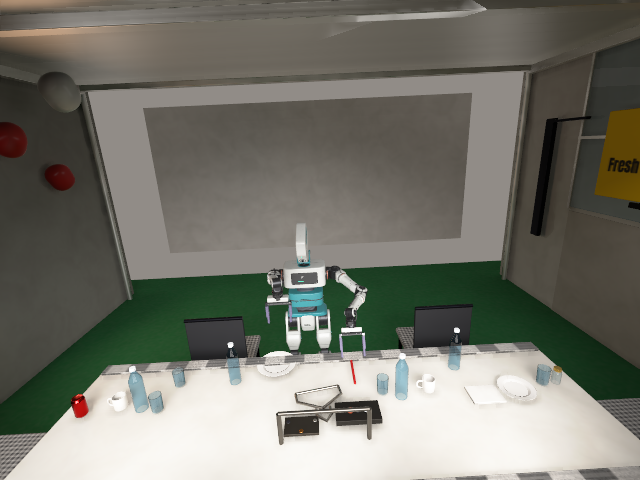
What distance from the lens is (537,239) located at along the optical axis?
14.207 ft

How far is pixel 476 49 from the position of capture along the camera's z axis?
3.334 metres

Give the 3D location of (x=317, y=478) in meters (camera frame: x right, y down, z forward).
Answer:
(-0.011, 1.055, 1.413)

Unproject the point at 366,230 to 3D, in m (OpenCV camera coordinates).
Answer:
(1.046, -0.214, 7.187)

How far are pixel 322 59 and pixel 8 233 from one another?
3.616m

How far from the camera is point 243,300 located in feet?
15.685

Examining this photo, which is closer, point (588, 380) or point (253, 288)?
point (588, 380)

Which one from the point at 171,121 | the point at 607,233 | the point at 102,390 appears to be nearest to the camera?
the point at 102,390

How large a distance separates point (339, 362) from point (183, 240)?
19.572 feet

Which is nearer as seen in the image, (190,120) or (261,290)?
(261,290)

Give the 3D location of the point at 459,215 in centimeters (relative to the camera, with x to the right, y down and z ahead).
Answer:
(311.9, -54.8, 714.5)

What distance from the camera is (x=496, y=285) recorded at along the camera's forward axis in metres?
4.870

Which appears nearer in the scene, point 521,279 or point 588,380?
point 588,380

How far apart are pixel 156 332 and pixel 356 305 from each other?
3.085 m

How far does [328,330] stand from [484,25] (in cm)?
284.4

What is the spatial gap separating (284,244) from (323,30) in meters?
5.056

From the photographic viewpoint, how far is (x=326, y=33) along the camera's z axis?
2.645 meters

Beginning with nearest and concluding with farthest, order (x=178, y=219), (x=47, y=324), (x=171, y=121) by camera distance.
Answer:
1. (x=47, y=324)
2. (x=171, y=121)
3. (x=178, y=219)

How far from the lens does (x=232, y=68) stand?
11.898ft

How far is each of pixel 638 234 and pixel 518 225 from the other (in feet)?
5.795

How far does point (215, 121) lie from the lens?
6464 millimetres

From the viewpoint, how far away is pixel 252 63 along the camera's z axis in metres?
3.457

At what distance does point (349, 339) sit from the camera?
3.697 m
